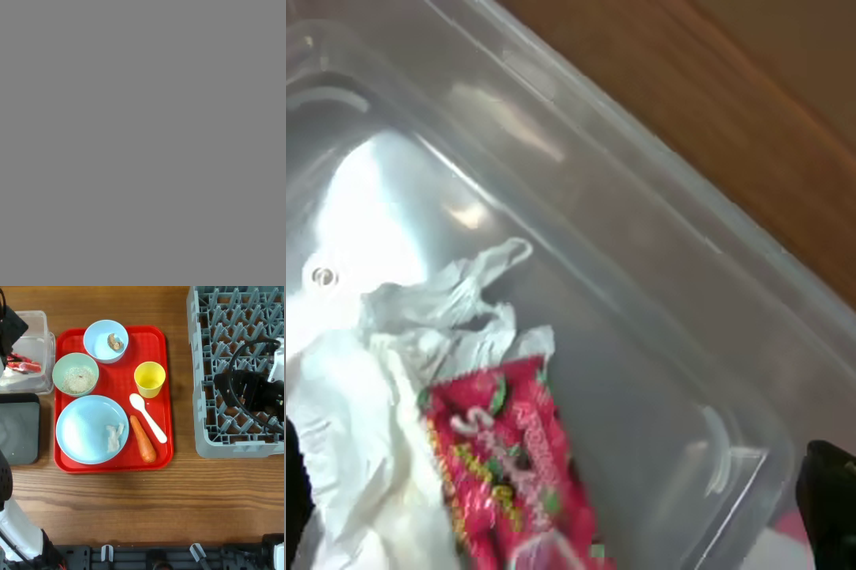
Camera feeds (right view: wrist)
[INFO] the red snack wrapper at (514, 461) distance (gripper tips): 10.3 cm
